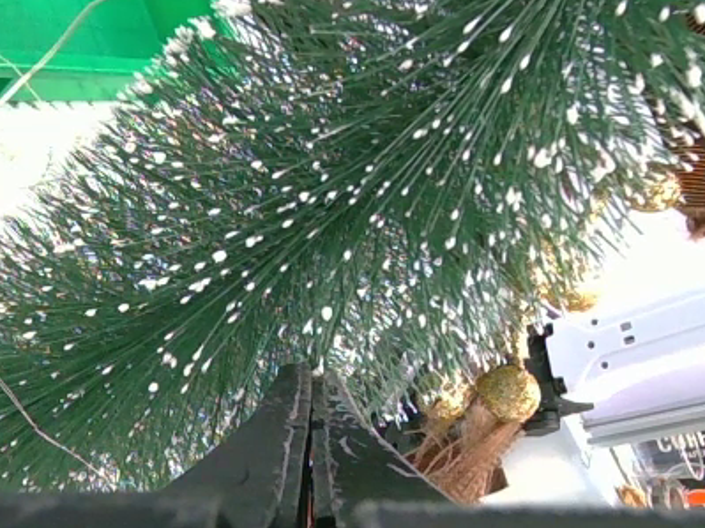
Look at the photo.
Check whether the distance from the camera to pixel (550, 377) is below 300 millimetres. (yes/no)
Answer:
no
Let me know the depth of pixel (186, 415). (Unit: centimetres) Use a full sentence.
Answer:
In camera coordinates, pixel (186, 415) has a depth of 18 centimetres.
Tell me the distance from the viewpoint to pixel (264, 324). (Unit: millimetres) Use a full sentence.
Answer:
In this image, the depth of pixel (264, 324) is roughly 173 millimetres.
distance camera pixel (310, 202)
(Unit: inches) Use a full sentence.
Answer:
The estimated depth of pixel (310, 202) from the camera is 7 inches.
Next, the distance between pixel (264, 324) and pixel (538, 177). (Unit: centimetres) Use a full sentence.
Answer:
Pixel (264, 324) and pixel (538, 177) sit about 7 centimetres from each other.
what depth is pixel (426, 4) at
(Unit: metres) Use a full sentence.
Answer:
Pixel (426, 4) sits 0.15 metres from the camera.
